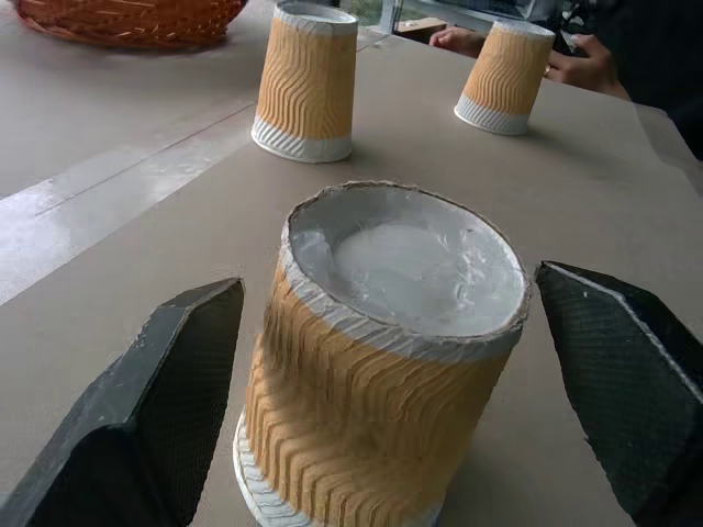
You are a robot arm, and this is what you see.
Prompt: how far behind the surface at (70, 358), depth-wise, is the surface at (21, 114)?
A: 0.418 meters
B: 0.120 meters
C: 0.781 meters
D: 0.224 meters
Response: B

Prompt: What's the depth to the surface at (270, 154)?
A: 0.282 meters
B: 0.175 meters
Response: A

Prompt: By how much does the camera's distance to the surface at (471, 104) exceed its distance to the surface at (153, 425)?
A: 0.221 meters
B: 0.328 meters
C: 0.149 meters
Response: B

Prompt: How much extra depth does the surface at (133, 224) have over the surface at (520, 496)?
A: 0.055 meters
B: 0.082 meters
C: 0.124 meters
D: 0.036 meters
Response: B

